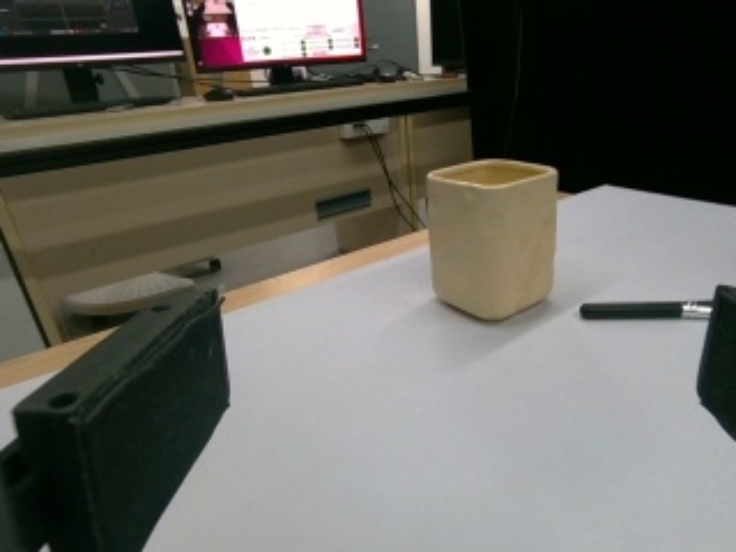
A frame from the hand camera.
narrower than 21 centimeters, the cup? Answer yes or no.
Yes.
Could you check which is nearer to the camera, the cup or the monitor at <277, 35>?
The cup.
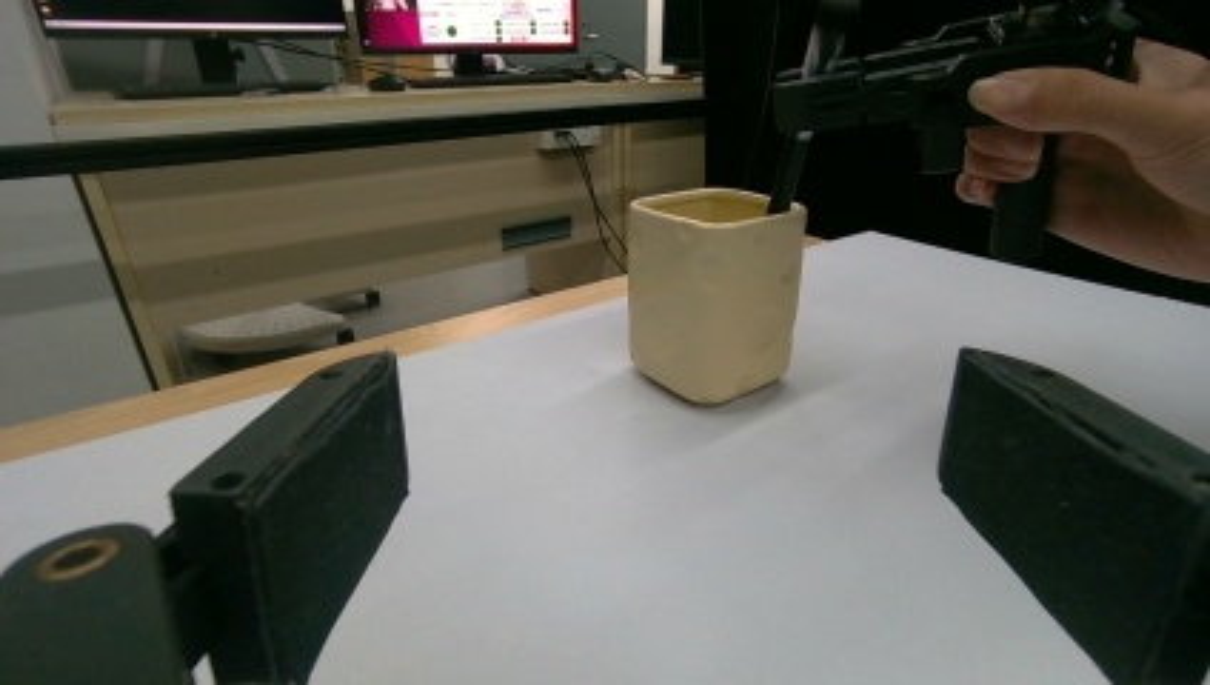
Could you check which is nearer to the camera, the cup or the monitor at <469, 29>?
The cup.
